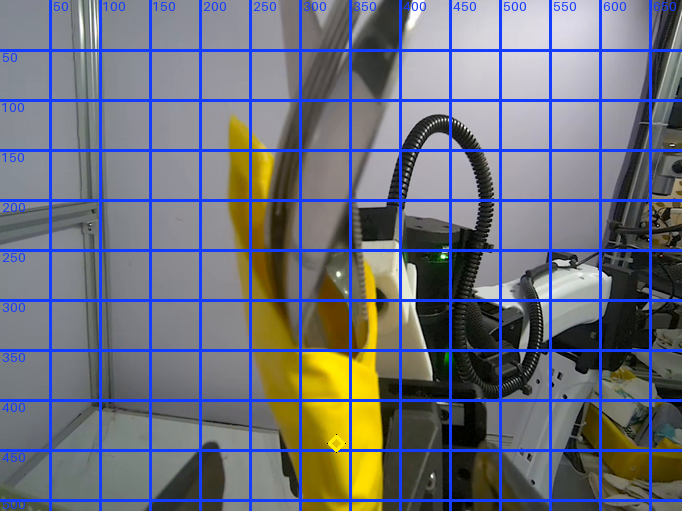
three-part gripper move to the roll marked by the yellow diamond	left by 0.003 m, up by 0.021 m and back by 0.010 m
